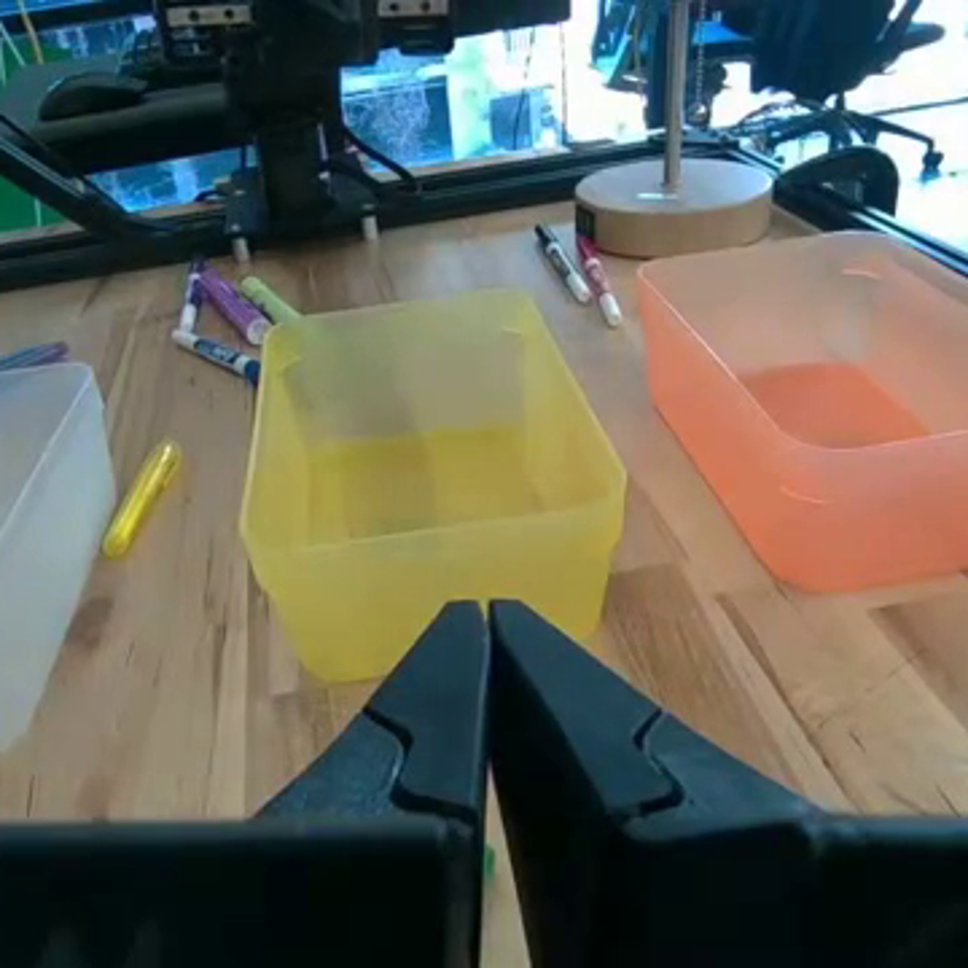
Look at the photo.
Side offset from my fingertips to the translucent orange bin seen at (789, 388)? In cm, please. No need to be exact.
18 centimetres to the right

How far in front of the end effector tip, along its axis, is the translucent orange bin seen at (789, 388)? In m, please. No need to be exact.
0.34 metres

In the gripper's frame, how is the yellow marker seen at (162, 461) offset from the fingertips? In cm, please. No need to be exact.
13 centimetres to the left, then 9 centimetres down, then 32 centimetres forward

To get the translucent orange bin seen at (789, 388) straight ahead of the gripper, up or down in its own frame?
Down

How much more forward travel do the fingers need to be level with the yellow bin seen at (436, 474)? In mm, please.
294 millimetres

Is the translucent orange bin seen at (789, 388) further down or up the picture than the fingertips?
Up

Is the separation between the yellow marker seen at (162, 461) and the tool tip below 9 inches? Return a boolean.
False

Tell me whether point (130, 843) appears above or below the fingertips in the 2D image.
Below

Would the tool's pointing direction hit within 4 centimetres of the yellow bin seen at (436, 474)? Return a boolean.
False

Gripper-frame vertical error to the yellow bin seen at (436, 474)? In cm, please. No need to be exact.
8 centimetres down

